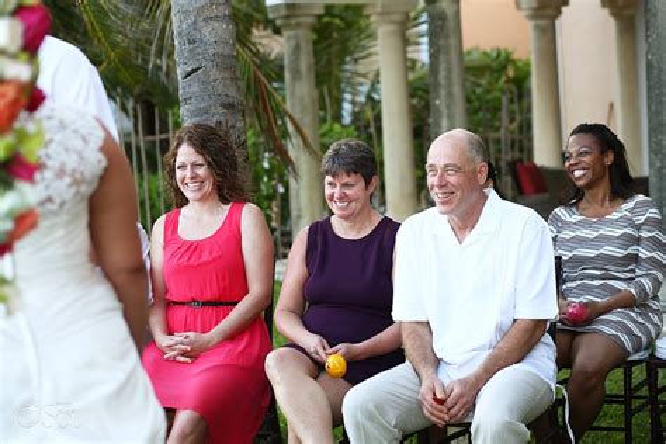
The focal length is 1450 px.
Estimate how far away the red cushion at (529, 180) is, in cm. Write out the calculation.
Edges: (526, 161), (535, 195)
True size: about 31.8 cm
Size in the image = sqrt((535 - 526)^2 + (195 - 161)^2) = 35 px
Distance = focal length * true size / size in the image = 1450 * 31.8 / 35 = 1317.4 cm
